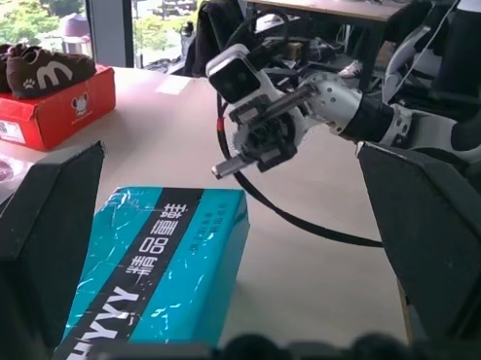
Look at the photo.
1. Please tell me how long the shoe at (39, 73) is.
11.3 cm
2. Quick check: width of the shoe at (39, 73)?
5.9 cm
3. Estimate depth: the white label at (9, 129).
52.6 cm
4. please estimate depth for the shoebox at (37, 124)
51.5 cm
